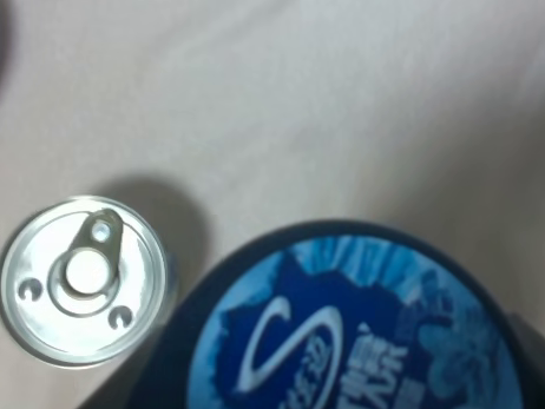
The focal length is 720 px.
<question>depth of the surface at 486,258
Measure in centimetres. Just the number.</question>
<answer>30.8</answer>
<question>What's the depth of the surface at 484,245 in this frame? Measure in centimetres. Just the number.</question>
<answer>30.9</answer>
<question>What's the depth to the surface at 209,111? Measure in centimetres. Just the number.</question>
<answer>32.9</answer>
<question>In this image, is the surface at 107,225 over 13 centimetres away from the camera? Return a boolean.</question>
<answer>true</answer>
